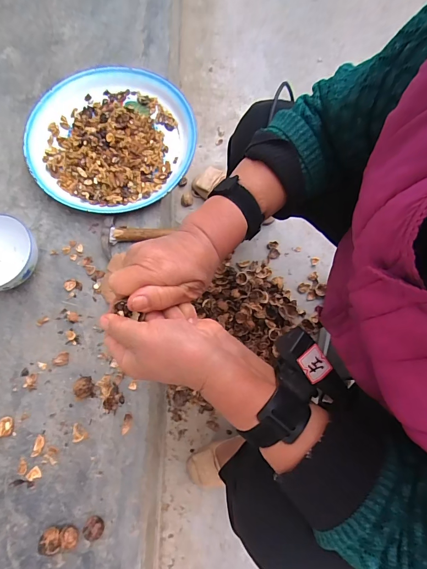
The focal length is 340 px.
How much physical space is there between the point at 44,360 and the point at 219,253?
0.445 meters

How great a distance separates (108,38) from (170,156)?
15.12 inches

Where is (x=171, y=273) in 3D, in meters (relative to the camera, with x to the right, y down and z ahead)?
(-0.038, -0.010, 0.300)

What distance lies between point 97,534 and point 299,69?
4.047 ft

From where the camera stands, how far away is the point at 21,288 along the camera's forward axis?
656mm

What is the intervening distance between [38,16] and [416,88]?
100.8 cm

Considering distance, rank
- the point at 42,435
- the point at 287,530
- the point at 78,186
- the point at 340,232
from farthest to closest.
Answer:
1. the point at 78,186
2. the point at 42,435
3. the point at 340,232
4. the point at 287,530

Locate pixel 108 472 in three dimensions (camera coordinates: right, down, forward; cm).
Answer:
(-18.0, 32.0, 57.3)

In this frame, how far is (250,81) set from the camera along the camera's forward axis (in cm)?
104.0

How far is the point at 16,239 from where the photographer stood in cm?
64.0

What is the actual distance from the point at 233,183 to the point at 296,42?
3.475 ft

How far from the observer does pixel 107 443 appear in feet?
1.916

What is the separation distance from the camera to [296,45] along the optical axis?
3.608 ft

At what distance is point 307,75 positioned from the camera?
104.2cm

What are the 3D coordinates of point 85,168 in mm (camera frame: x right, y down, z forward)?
(-266, -241, 697)

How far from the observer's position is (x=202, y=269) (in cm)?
32.3

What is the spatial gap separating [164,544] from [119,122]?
2.959 feet

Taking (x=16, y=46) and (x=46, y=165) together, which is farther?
(x=16, y=46)

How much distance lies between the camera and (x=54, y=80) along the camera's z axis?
30.65 inches

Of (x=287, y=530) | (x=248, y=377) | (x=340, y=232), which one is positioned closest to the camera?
(x=248, y=377)

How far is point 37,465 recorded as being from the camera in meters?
0.574

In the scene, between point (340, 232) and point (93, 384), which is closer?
point (340, 232)

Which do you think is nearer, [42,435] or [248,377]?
[248,377]
